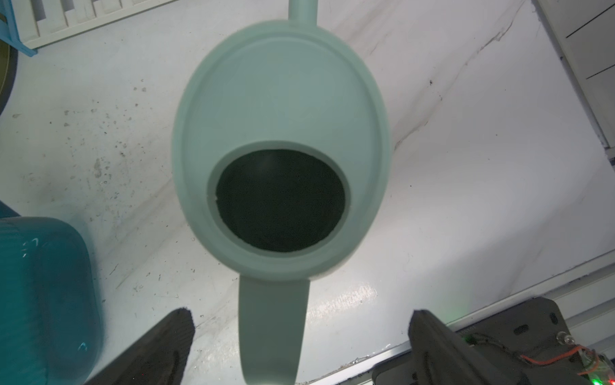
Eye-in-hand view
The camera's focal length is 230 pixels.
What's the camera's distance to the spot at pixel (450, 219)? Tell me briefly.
The spot at pixel (450, 219) appears at a camera distance of 0.243 metres.
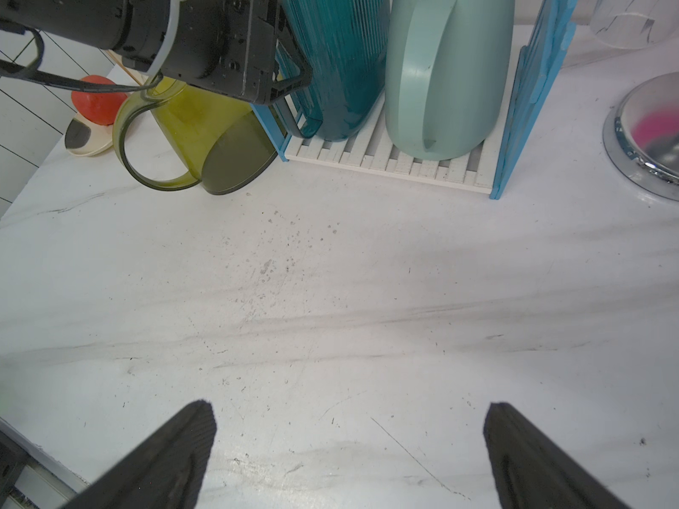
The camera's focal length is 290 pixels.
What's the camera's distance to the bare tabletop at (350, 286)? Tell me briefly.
The bare tabletop at (350, 286) appears at a camera distance of 0.326 metres.
